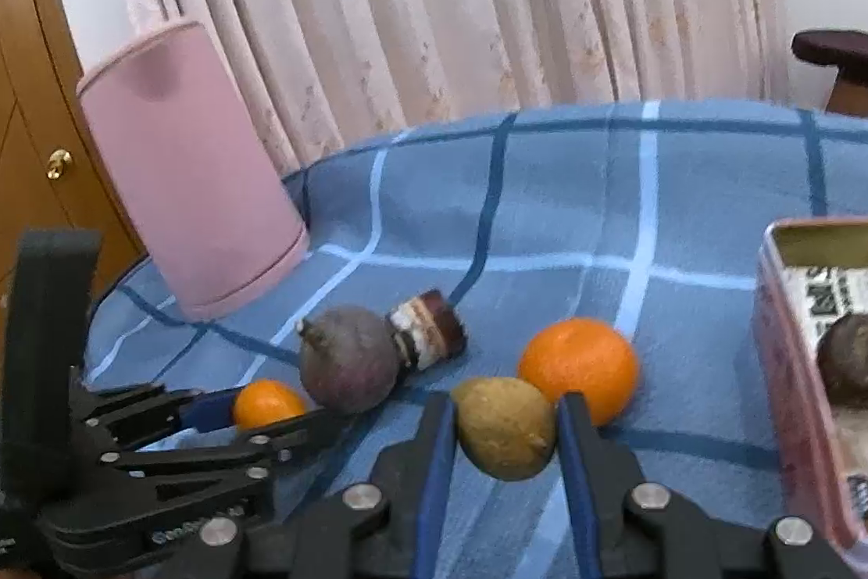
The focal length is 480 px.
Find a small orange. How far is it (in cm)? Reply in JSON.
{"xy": [579, 352], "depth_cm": 17.7}
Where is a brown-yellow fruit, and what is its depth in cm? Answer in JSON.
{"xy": [505, 419], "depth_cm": 11.2}
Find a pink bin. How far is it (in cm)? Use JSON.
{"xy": [197, 183], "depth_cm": 29.6}
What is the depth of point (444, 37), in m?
1.07
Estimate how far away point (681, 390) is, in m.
0.19
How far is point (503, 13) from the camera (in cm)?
110.5
